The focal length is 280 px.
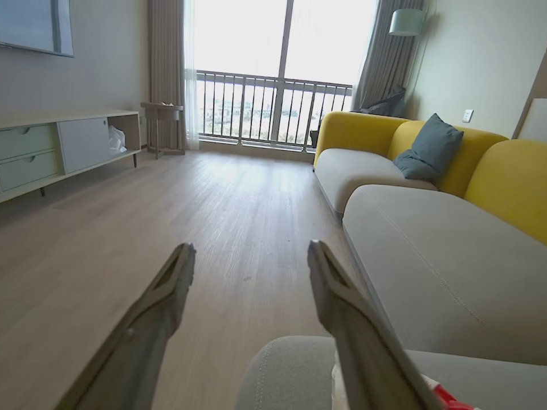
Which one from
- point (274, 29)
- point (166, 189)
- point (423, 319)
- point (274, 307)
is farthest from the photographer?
point (274, 29)

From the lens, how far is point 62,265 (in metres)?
1.076

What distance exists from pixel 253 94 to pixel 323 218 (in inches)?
87.75

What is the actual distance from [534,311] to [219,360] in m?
0.752

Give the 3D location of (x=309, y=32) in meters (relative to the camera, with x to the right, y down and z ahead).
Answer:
(0.403, -1.965, 3.237)

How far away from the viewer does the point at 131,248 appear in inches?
49.38

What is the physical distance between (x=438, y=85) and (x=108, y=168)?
9.317 feet

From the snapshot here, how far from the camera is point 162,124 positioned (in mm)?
2974

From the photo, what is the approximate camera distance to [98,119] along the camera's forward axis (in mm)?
1779

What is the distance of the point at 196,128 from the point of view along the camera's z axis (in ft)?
10.934

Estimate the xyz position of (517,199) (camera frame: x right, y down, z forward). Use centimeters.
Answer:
(93.3, -2.3, 114.7)

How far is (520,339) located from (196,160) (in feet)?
8.969

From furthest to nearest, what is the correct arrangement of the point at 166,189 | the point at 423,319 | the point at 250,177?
the point at 250,177 > the point at 166,189 > the point at 423,319

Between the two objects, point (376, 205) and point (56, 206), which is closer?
point (376, 205)

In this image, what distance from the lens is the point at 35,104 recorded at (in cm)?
165.8

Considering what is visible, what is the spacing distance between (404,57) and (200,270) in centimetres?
308.9

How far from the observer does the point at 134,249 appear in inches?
49.52

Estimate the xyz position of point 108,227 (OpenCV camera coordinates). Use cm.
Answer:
(-86.1, 11.9, 140.7)

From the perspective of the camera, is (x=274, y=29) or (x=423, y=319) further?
(x=274, y=29)

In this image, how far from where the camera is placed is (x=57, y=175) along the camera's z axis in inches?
59.80

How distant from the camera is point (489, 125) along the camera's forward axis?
1.748 meters

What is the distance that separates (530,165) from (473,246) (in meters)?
0.544

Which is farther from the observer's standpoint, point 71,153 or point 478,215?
point 71,153
